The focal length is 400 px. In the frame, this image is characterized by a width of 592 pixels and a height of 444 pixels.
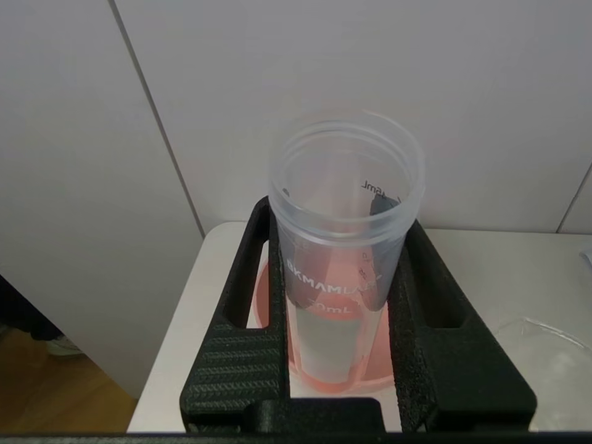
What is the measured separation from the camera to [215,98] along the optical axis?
1.164 feet

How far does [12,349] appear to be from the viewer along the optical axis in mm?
1273

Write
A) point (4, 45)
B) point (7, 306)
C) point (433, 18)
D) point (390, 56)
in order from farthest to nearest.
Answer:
1. point (7, 306)
2. point (4, 45)
3. point (390, 56)
4. point (433, 18)

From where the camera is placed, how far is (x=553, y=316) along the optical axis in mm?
354

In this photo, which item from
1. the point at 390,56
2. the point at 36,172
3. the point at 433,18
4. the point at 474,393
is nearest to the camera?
the point at 474,393

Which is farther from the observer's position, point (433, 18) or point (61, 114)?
point (61, 114)

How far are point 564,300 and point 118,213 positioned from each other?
19.31 inches

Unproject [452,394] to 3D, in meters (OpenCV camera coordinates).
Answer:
(0.026, 0.028, 0.064)

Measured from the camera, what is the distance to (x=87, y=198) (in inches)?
18.79

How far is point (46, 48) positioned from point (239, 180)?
0.204 m

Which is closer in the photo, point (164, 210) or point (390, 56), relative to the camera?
point (390, 56)

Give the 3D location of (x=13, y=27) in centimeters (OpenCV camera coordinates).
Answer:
(-23.1, -15.9, 32.2)

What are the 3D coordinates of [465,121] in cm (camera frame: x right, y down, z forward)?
(14.6, -8.7, 34.0)

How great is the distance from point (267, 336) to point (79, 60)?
14.05 inches

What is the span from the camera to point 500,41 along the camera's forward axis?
11.39 inches

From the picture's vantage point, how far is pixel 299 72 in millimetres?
327

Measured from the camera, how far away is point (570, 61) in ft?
0.962

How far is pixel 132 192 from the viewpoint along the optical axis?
459 mm

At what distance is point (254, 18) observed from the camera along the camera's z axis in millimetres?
300

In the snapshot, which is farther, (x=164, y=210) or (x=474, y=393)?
(x=164, y=210)

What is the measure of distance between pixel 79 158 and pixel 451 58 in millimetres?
380

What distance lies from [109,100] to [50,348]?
3.837ft

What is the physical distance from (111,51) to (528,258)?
43.4 cm
